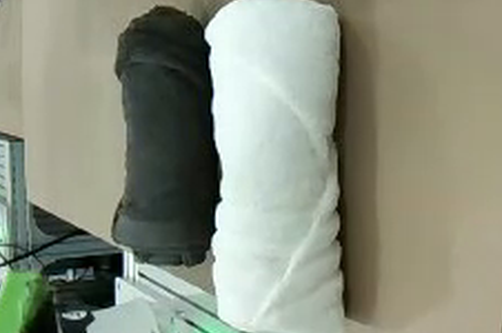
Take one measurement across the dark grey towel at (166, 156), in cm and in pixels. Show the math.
True size ≈ 21.0 cm
Endpoints: (164, 265), (170, 7)
Size in pixels = √((170 − 164)² + (265 − 7)²) = 258 px
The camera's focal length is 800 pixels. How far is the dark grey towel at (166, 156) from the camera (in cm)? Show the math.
Distance = focal length × true size / size in pixels = 800 × 21.0 / 258 = 65.1 cm
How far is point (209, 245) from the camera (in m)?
0.640
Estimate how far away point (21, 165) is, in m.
2.128
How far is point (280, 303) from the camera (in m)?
0.465
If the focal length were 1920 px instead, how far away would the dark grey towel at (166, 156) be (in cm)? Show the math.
Distance = focal length × true size / size in pixels = 1920 × 21.0 / 258 = 156.3 cm
